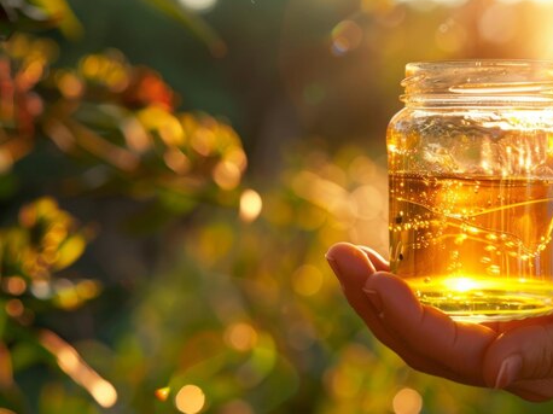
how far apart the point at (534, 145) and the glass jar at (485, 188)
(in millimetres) approx 31 millimetres
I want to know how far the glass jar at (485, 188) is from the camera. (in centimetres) Maybe 56 centimetres.
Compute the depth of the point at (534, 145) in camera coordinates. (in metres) Somewhere near 0.58 metres.
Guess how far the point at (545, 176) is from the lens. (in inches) Somewhere near 23 inches.
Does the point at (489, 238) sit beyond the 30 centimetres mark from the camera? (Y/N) Y
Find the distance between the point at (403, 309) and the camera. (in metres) I'd estimate 0.51 metres.
